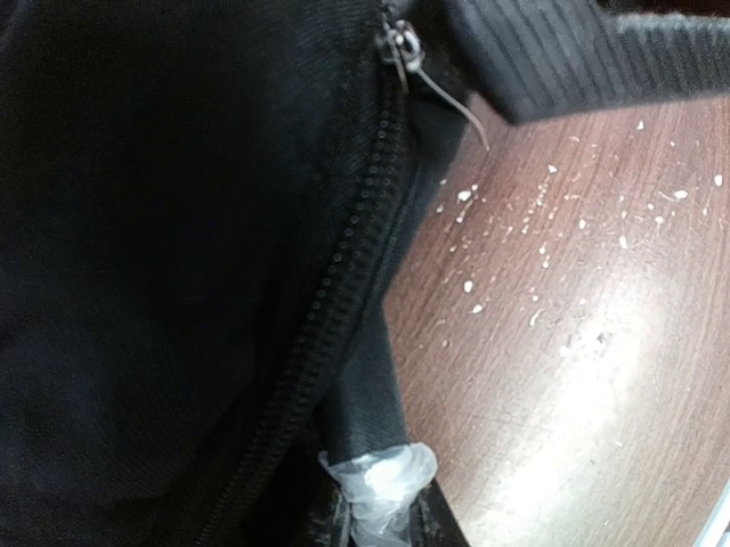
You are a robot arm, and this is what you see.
viewer distance to the spot at column 446, row 455: 14.2 centimeters
measured depth of the spot at column 370, row 391: 7.6 centimeters
the spot at column 373, row 230 depth (from camera): 6.6 centimeters
distance the spot at column 370, row 391 to the spot at column 392, row 494: 2.3 centimeters
Distance (the spot at column 321, row 205, the spot at column 446, row 455): 11.9 centimeters
camera range to the spot at column 468, row 168: 16.4 centimeters
the spot at column 348, row 441 depth (from camera): 7.3 centimeters
the spot at column 321, row 205 distance from lens: 6.5 centimeters
